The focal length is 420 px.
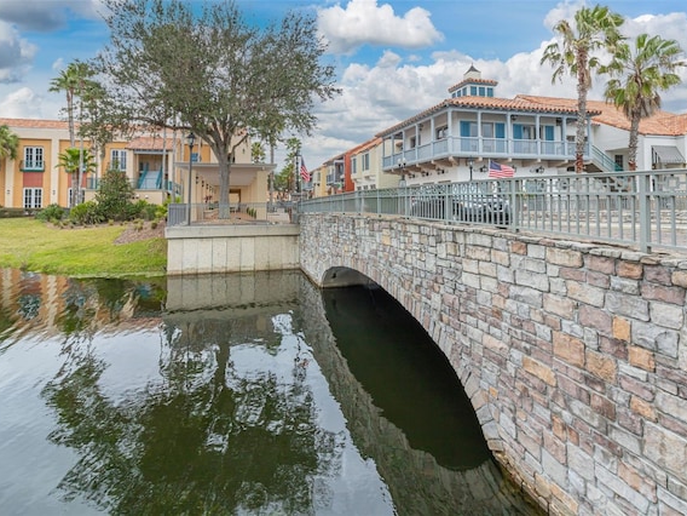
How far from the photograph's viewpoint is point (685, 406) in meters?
3.28

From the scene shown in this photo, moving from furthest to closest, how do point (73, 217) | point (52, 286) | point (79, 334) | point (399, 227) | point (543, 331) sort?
1. point (73, 217)
2. point (52, 286)
3. point (79, 334)
4. point (399, 227)
5. point (543, 331)

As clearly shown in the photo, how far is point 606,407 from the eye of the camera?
12.9ft

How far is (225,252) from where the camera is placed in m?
21.1

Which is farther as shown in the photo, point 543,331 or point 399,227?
point 399,227

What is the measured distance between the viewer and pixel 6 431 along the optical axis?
271 inches

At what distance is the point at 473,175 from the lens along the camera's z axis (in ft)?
80.3

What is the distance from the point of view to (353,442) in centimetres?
684

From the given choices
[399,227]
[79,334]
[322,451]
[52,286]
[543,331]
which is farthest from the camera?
[52,286]

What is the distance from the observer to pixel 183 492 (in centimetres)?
550

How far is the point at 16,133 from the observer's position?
41.2 meters

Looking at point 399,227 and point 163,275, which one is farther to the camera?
point 163,275

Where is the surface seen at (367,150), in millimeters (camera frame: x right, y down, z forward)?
(2196, -9990, 38944)

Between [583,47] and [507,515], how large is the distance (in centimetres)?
2100

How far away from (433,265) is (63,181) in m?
46.6

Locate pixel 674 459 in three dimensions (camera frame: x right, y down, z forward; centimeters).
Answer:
(263, 160, 335)

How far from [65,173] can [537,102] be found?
143 ft

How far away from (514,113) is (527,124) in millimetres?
1871

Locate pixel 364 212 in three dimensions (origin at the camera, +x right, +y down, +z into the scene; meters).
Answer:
(0.64, -1.36, 12.56)

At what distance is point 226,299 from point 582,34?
1971cm

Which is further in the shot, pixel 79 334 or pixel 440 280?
pixel 79 334

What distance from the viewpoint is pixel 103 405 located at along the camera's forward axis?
785cm

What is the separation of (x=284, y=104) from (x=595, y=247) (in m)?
22.0
